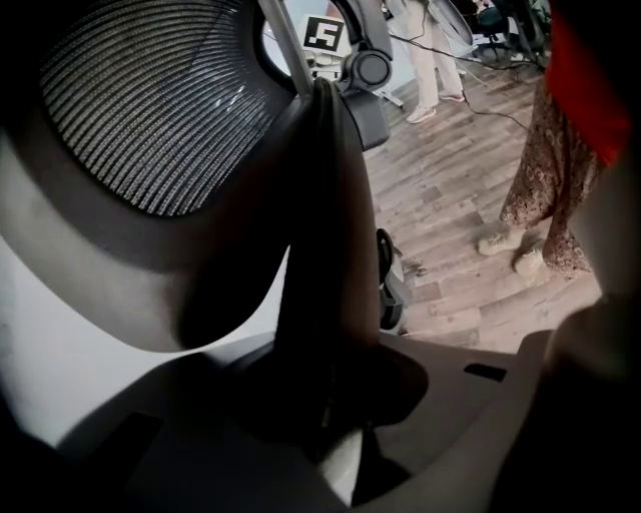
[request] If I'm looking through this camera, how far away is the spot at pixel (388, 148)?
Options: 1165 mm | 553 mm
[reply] 1165 mm
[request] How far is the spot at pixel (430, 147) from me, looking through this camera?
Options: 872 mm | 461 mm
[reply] 872 mm
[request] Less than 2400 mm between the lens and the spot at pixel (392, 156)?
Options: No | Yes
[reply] Yes
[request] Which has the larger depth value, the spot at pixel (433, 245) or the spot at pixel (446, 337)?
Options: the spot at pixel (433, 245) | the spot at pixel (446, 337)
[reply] the spot at pixel (433, 245)
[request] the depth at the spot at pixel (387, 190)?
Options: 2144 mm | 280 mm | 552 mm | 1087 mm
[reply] 1087 mm
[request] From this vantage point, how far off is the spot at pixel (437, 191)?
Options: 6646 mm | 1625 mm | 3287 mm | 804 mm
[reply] 804 mm
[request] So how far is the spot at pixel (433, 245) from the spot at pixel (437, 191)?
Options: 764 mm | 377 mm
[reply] 377 mm
